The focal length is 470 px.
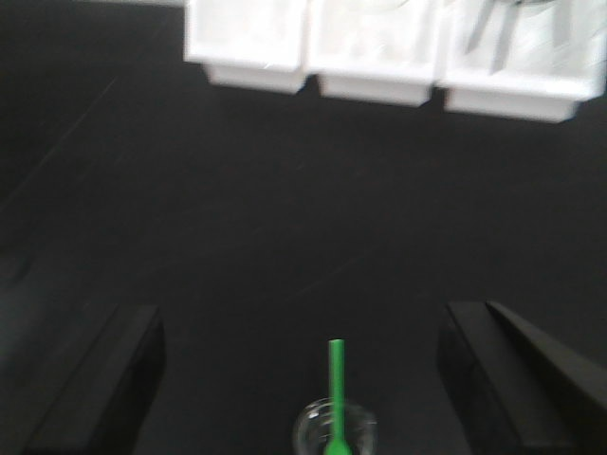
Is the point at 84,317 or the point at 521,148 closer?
the point at 84,317

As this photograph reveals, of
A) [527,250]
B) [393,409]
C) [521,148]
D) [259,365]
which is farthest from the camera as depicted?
[521,148]

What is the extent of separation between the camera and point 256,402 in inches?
14.68

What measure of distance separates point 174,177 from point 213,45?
7.44 inches

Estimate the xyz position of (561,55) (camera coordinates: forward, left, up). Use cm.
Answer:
(55.3, -30.1, 18.3)

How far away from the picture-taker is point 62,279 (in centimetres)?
46.7

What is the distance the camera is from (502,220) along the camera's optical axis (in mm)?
459

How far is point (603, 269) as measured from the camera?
0.417 metres

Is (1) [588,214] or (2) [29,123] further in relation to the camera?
(2) [29,123]

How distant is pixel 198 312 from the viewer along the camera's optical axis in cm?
42.9

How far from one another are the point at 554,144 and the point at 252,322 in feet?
1.231

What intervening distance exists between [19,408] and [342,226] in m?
0.407

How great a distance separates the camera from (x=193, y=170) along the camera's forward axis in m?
0.546

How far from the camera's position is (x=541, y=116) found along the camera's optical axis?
1.729 ft

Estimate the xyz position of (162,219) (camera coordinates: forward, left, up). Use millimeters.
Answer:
(502, 150, -8)

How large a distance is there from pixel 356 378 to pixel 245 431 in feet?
0.311

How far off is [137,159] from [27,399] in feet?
1.710

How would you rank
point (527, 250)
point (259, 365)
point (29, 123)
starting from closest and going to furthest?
point (259, 365) < point (527, 250) < point (29, 123)

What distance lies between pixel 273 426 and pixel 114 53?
60.8 cm

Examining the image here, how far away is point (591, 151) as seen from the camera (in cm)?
50.4

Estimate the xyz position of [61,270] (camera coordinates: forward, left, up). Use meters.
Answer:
(0.474, 0.243, -0.059)

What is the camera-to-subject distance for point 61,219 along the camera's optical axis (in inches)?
20.40

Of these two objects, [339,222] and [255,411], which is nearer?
[255,411]
